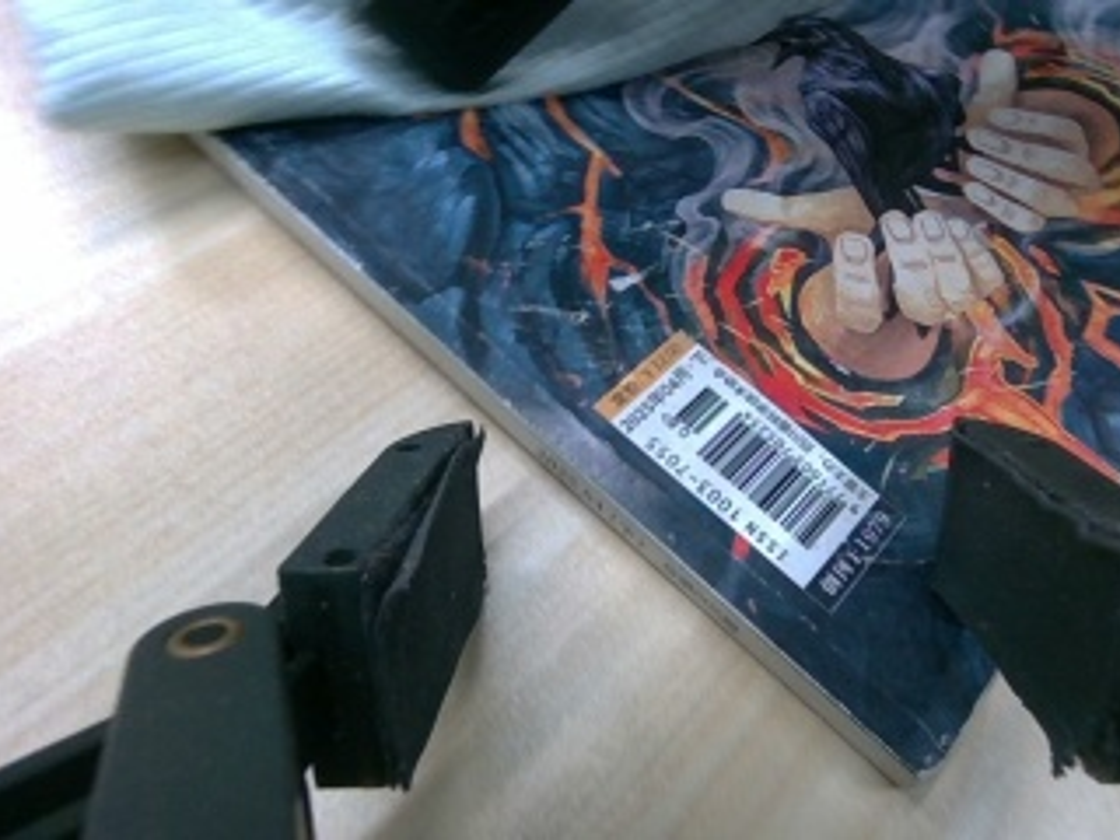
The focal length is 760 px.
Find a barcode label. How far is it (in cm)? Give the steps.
Position in the image: (750, 460)
Endpoints: (638, 368), (842, 544)
Span in the image = sqrt((842 - 638)**2 + (544 - 368)**2) = 269 px
Real span ~ 4.1 cm
Depth = focal length * real span / span in the image = 760 * 4.1 / 269 = 11.6 cm
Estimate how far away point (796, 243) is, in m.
0.138
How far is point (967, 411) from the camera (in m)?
0.126
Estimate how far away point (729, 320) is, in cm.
12.8
